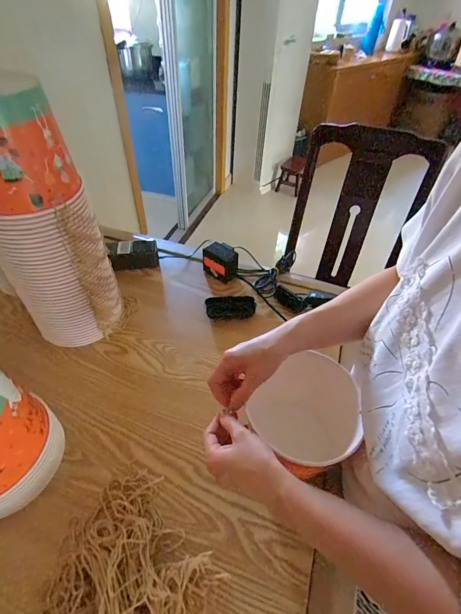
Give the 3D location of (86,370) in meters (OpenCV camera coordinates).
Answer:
(-0.262, 0.115, 0.580)

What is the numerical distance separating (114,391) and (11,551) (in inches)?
9.32

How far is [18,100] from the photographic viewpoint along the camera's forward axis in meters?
0.366

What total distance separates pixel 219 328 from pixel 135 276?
0.820 feet

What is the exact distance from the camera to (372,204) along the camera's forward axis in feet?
3.716

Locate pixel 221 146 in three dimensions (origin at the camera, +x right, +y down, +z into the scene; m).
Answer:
(-0.069, -1.229, 2.431)

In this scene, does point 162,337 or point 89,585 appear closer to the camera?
point 89,585

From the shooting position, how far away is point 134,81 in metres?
2.145

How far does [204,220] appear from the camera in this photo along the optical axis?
8.533 feet

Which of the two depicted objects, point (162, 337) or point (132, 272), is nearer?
point (162, 337)

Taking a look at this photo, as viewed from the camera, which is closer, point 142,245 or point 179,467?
point 179,467

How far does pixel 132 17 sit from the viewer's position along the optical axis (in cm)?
206.5

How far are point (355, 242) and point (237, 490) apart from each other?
39.71 inches

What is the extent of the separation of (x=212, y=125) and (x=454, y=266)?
227.3 cm

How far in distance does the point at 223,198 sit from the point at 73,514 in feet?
8.106

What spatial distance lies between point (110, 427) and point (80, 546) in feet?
0.526

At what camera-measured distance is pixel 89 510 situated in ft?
1.408

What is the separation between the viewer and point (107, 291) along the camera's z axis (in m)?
0.595

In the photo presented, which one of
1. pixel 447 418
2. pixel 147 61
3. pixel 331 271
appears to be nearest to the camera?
pixel 447 418

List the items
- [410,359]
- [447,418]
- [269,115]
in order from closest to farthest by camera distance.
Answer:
[447,418]
[410,359]
[269,115]

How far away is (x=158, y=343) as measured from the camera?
63.4cm

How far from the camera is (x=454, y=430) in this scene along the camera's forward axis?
238 millimetres

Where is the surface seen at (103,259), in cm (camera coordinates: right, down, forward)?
(-22.4, -8.5, 56.4)
